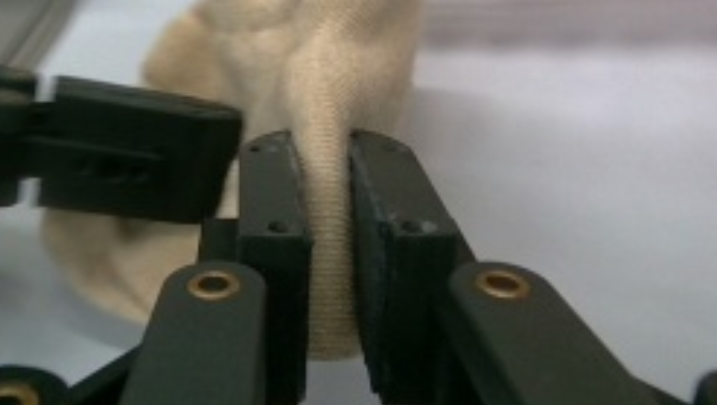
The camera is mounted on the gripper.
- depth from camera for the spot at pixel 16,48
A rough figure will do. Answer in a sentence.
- The spot at pixel 16,48 appears at a camera distance of 21 centimeters.
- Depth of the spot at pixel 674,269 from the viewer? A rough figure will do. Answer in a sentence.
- The spot at pixel 674,269 appears at a camera distance of 12 centimeters.
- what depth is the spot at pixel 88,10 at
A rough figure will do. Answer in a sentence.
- Along the camera's viewing axis, the spot at pixel 88,10 is 22 centimeters out.
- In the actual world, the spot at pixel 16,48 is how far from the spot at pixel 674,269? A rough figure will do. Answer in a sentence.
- The distance separating the spot at pixel 16,48 and the spot at pixel 674,269 is roughly 21 centimeters.
